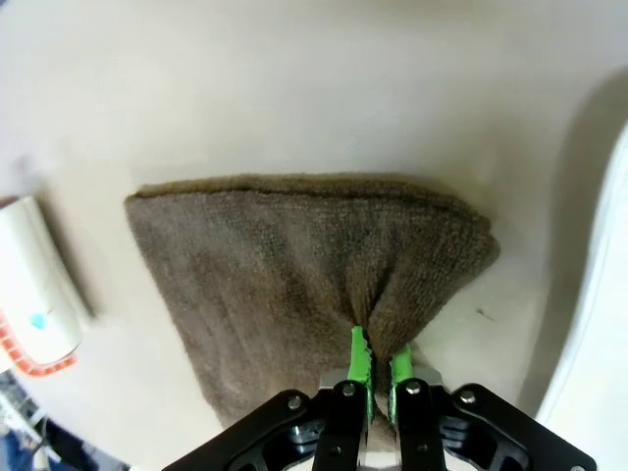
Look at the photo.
range to point (485, 325) (centimeters): 14
distance from point (195, 309) to point (64, 53) (centimeters): 15
sensor-to-point (250, 299) distance (centimeters): 16
distance between point (485, 325) and point (250, 299) (centimeters): 10
point (84, 187) distance to camera (centimeters): 17
straight-line distance point (497, 150) to point (84, 187) (centimeters): 20
depth at point (195, 309) (centimeters): 17
